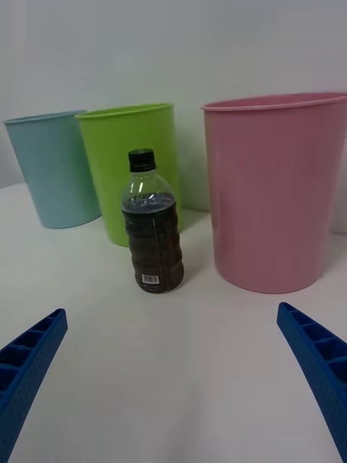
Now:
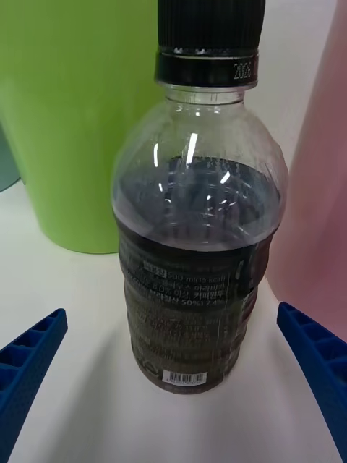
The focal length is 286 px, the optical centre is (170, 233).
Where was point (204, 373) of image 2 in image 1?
[157, 276]
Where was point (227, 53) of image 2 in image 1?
[145, 164]
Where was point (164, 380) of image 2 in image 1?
[142, 281]
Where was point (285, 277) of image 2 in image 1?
[215, 254]
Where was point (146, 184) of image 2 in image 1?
[129, 196]
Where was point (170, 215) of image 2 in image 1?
[133, 204]
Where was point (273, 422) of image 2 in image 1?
[186, 304]
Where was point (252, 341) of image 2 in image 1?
[192, 281]
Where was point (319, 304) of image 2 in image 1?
[222, 262]
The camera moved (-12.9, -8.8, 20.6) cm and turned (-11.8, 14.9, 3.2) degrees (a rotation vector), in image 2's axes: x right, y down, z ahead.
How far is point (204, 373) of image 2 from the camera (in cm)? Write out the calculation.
Same point in image 1: (157, 276)
Lens distortion: small
Corrected for the turn = (157, 276) rotated by (11.8, -14.9, -3.2) degrees = (81, 220)
Disparity in y = 220 - 373 = -153 px
Pixels from centre = 220 - 233 = -13 px
Depth = (focal length × move down - pixels from centre × move ahead) / disparity = (286 × (-8.8) - (-13) × 20.6) / (-153) = (-2516.8 - (-267.8)) / (-153) = -2249 / (-153) = 14.7 cm
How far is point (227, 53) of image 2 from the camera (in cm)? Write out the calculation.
Same point in image 1: (145, 164)
Lens distortion: too large to triangulate
Depth by eye ≈ 7.5 cm
